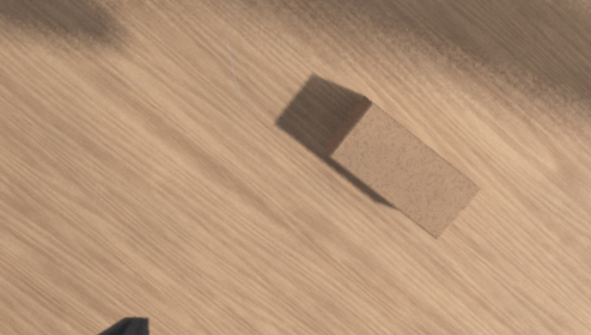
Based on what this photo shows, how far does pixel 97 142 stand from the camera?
1.016 ft

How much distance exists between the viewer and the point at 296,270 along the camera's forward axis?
32.2cm

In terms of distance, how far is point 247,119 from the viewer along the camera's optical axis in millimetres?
307

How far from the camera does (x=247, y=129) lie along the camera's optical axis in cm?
30.8

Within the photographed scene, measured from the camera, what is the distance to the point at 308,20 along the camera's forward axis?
0.298 meters

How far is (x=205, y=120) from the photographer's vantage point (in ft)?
1.008

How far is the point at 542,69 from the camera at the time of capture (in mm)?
302

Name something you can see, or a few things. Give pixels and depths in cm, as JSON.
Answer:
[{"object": "box", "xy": [401, 168], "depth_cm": 27.8}]

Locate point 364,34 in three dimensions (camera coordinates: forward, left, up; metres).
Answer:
(0.299, -0.031, 0.060)

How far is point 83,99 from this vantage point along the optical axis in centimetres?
30.6

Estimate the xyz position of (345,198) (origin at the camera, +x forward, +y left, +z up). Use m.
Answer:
(0.314, -0.024, -0.015)
